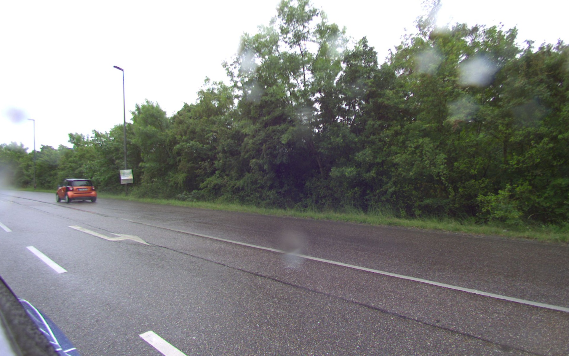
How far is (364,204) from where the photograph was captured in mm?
11525

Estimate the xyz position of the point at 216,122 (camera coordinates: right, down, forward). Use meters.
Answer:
(-3.88, -3.27, 18.12)

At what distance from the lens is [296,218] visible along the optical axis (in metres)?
10.9

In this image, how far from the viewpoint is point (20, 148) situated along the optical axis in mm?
56473

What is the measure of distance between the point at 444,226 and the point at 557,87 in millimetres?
4697

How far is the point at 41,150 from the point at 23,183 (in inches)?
242

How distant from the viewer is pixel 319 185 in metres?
13.0

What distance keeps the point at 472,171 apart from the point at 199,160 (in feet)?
48.7

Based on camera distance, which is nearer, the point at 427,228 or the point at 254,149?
the point at 427,228

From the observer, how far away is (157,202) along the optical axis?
18.7m

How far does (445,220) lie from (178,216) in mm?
9704

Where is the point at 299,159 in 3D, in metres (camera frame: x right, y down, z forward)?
(0.89, -0.79, 13.48)

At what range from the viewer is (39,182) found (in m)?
41.7

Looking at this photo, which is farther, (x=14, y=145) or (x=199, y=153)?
(x=14, y=145)

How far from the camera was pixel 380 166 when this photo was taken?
10.8m

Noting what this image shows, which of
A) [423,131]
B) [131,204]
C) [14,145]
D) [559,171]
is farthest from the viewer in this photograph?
[14,145]

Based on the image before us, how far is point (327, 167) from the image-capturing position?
45.9ft

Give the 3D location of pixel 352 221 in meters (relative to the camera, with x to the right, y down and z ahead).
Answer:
(2.32, 1.40, 9.51)

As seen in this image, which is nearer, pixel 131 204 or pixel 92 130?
pixel 131 204

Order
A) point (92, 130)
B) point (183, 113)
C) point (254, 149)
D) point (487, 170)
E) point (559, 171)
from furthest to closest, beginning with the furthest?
point (92, 130) > point (183, 113) > point (254, 149) > point (487, 170) > point (559, 171)

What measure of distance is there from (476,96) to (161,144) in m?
20.3

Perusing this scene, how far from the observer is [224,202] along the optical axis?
615 inches

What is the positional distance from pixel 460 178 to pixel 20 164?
226 ft
